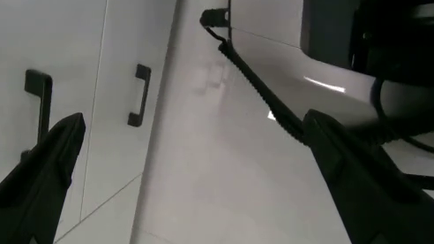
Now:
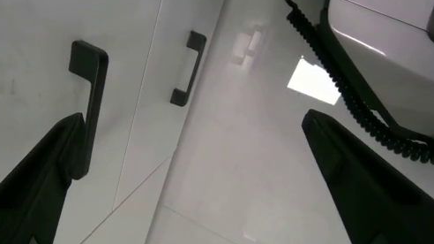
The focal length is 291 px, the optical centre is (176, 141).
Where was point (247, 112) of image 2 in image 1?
[210, 135]
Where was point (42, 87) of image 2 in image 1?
[3, 101]
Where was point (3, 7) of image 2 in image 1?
out of view
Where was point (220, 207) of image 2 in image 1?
[197, 227]
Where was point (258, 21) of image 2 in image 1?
[209, 57]
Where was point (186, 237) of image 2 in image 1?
out of view
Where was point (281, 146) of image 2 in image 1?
[243, 163]
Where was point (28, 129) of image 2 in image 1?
out of view
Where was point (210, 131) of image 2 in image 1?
[180, 155]
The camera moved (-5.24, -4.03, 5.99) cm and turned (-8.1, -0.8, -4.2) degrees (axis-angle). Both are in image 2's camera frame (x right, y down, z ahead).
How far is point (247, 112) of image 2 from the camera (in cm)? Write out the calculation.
Match in image 1: (210, 135)
Lens distortion: small
Without the rotation = (210, 135) rotated by (8.1, 0.8, 4.2) degrees = (216, 96)
Disparity in x = 216 − 247 = -31 px
Pixels from centre = 216 − 176 = 40 px
Depth = (focal length × move right − pixels from centre × move ahead) ÷ disparity = (291 × (-5.24) − 40 × 5.99) ÷ (-31) = (-1524.84 − 239.6) ÷ (-31) = -1764.44 ÷ (-31) = 56.9 cm
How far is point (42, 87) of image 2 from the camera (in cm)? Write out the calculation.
Match in image 1: (3, 101)
Lens distortion: small
Without the rotation = (3, 101) rotated by (8.1, 0.8, 4.2) degrees = (8, 46)
Disparity in y = 46 − 87 = -41 px
Pixels from centre = 46 − 141 = -95 px
Depth = (focal length × move down − pixels from centre × move ahead) ÷ disparity = (291 × (-4.03) − (-95) × 5.99) ÷ (-41) = (-1172.73 − (-569.05)) ÷ (-41) = -603.68 ÷ (-41) = 14.7 cm
